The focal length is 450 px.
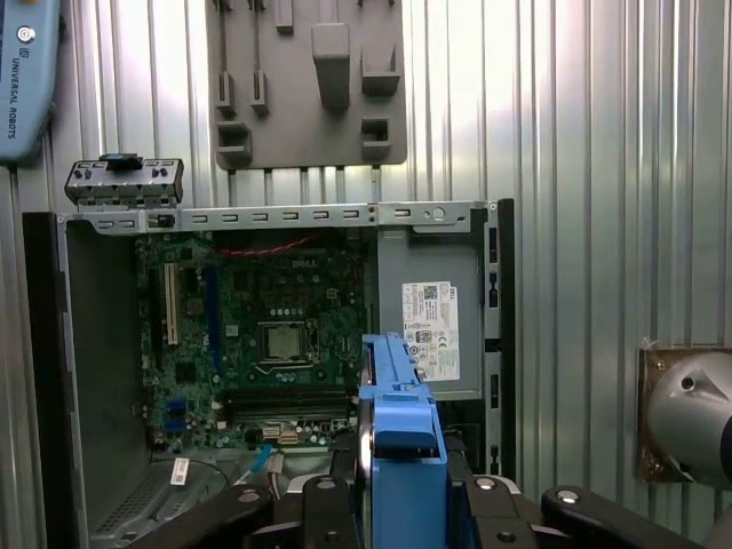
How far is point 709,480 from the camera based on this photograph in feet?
1.541

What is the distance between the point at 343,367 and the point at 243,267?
0.153 metres

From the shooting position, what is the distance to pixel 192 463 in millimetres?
486

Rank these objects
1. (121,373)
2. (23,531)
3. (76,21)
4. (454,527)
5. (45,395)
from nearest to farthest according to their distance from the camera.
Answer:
(454,527)
(45,395)
(121,373)
(76,21)
(23,531)

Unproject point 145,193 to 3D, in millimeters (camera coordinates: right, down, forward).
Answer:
(-181, -71, 369)

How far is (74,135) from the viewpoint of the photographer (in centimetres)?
48.9

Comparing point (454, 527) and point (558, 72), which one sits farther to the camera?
point (558, 72)

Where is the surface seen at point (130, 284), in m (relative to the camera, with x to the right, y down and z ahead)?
(-0.245, 0.004, 0.468)

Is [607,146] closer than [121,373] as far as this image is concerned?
No

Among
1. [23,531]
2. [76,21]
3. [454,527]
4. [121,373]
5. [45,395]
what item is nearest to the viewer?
[454,527]

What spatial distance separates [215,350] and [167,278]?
91 mm

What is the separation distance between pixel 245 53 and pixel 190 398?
0.377 m

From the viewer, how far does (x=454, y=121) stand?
0.501m

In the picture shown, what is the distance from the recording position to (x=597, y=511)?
0.101 meters

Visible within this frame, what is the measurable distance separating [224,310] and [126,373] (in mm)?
114

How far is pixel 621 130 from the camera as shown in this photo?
507 millimetres

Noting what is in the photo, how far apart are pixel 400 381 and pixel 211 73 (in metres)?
0.436

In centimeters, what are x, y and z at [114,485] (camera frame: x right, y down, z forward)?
(-23.6, 19.3, 42.0)

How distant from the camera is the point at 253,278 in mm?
484

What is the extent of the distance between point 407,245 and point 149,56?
0.371 metres

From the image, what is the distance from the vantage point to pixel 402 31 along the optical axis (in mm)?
489

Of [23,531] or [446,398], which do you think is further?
[23,531]

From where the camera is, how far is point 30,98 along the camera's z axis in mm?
450
